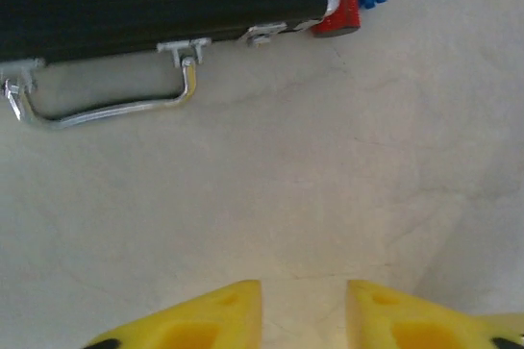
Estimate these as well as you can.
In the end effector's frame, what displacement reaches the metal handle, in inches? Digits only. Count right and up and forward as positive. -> -6, 1, 5
